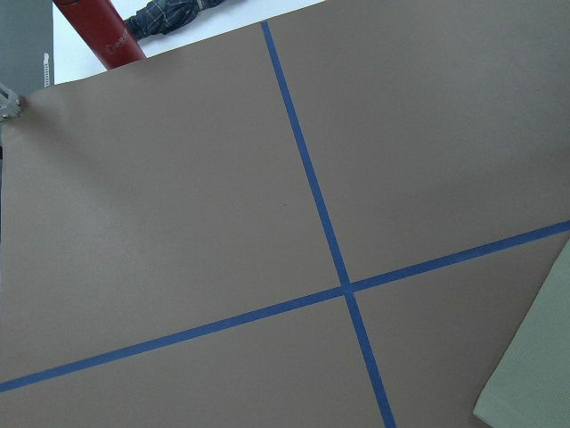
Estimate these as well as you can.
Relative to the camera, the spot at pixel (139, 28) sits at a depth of 73.5 cm.
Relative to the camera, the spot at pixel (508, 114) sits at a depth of 48.0 cm.
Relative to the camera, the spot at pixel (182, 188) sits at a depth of 51.1 cm.
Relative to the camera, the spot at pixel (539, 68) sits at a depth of 49.6 cm.
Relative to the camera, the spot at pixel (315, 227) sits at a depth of 46.5 cm.
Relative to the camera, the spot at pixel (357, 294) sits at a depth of 43.1 cm.
